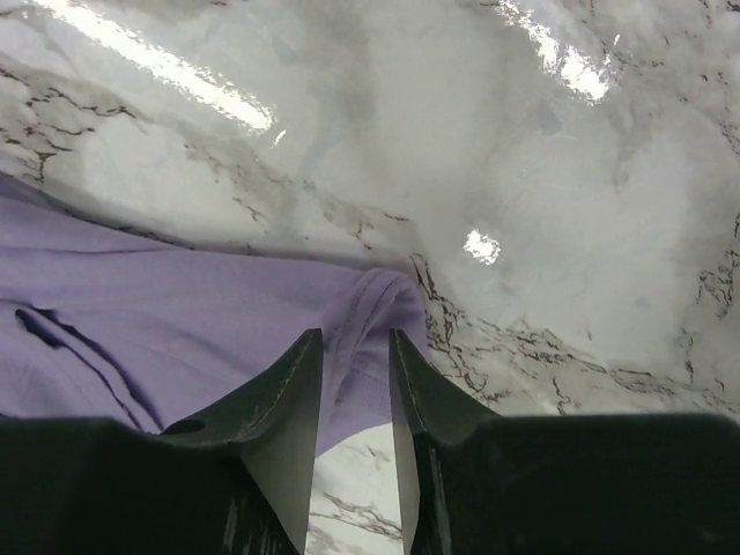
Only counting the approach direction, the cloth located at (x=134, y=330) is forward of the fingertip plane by 2.7 centimetres.
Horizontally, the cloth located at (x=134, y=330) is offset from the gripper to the left.
